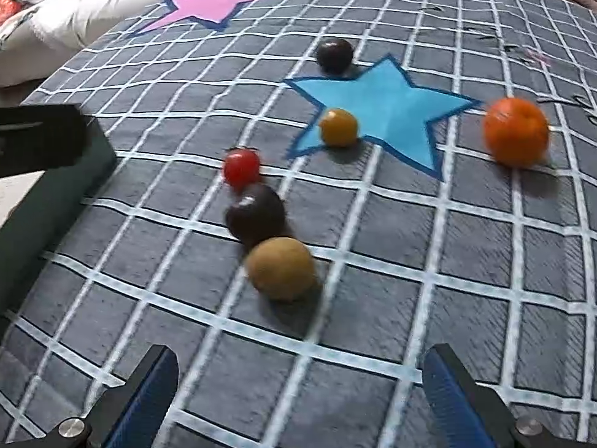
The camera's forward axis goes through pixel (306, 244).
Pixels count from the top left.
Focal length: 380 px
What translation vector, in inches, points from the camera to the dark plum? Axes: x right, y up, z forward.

(-0.7, 0.6, 6.3)

